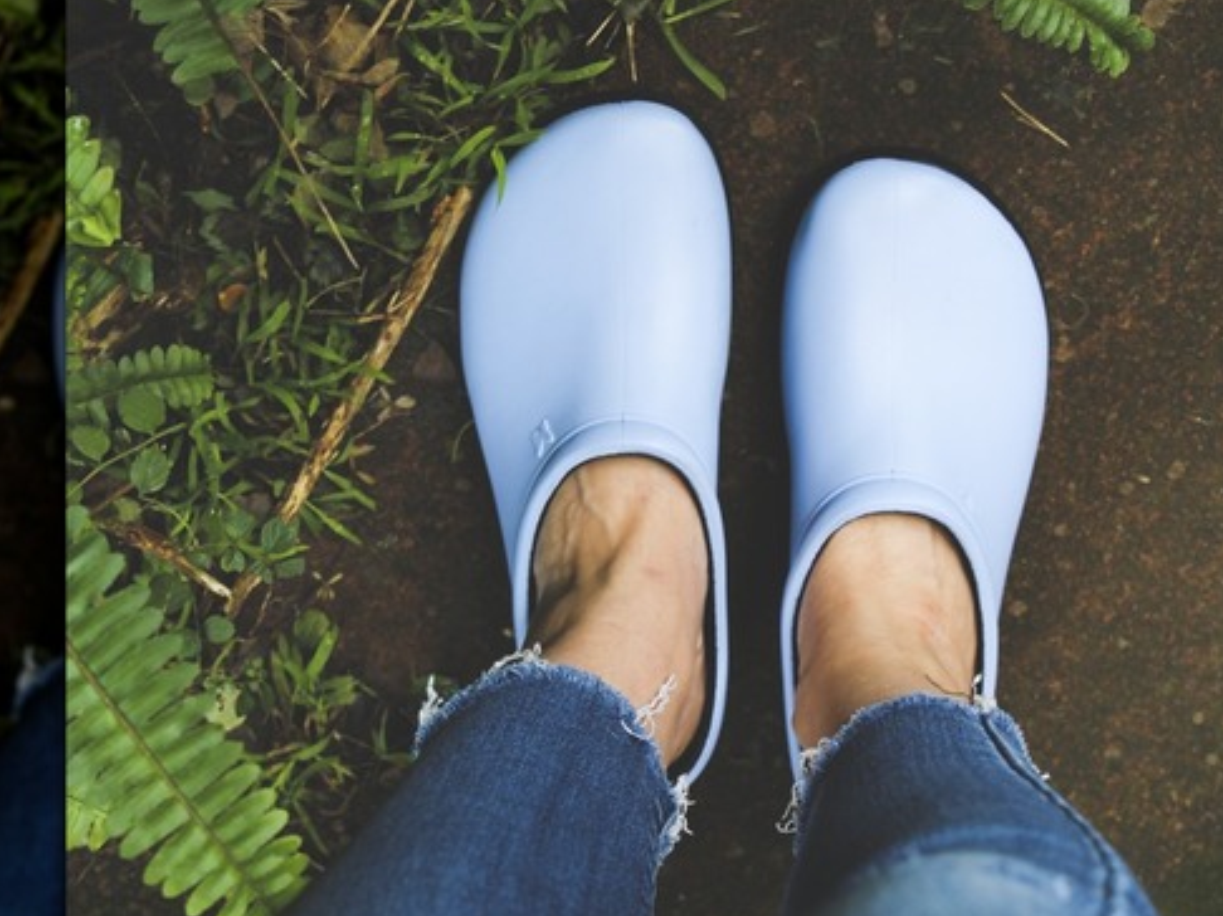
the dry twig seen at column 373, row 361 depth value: 68.7cm
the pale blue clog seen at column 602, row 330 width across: 10.7cm
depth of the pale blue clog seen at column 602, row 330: 74.2cm
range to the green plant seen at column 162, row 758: 67.4cm
